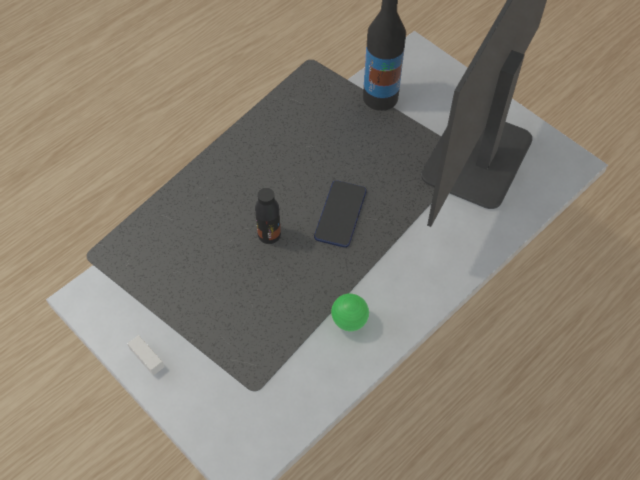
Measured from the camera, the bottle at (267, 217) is 1.5 metres away.
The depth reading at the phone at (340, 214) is 1.6 metres.
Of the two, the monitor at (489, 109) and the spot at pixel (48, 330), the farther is the spot at pixel (48, 330).
